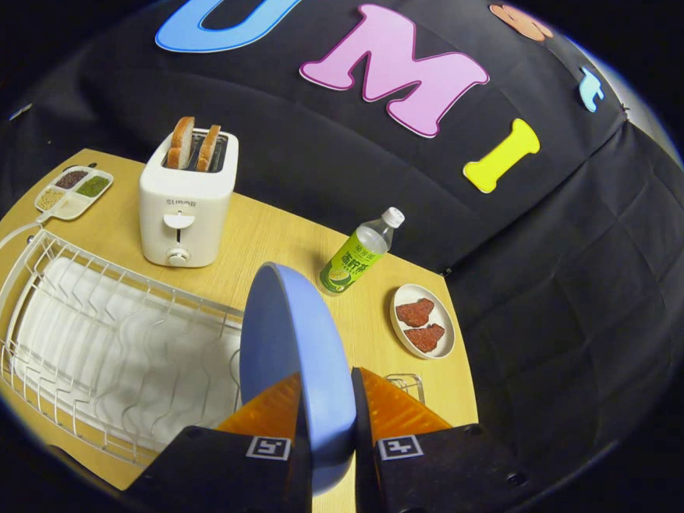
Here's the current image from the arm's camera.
In the actual world, the dish @ (422, 320) is how far from the bottle @ (359, 252)? Tell me briefly.
Answer:
I'd say 27.0 centimetres.
When you look at this picture and think about how far things are from the camera, which would you say is nearer, the wooden table @ (268, 236) or the bottle @ (359, 252)? Tell me briefly.
Answer:
The bottle, by the look of it.
Based on this photo, what's the distance between the surface at (162, 387) and the toaster @ (188, 206)? Tell me briefly.
Answer:
Straight line: 25.5 centimetres.
